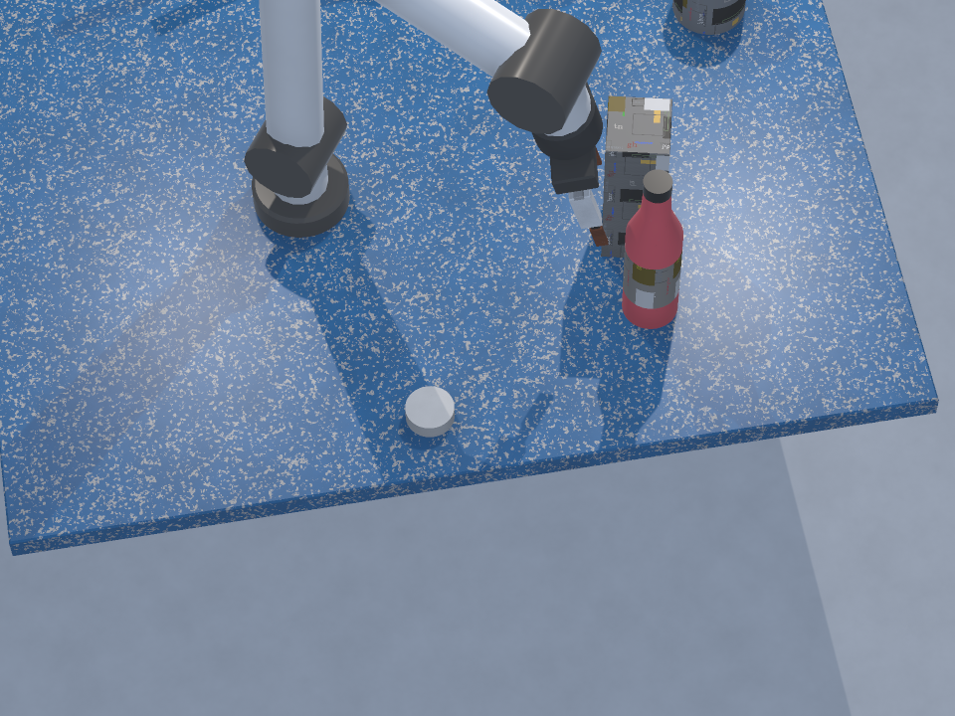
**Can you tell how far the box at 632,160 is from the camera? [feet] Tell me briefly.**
Roughly 10.5 feet from the viewpoint.

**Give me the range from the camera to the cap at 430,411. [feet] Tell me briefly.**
Depth: 10.6 feet.

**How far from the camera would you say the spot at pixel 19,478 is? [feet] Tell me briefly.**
Estimated at 10.5 feet.

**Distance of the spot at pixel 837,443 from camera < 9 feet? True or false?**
False.

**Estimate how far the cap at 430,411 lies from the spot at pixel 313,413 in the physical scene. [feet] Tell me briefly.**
They're about 0.4 feet apart.

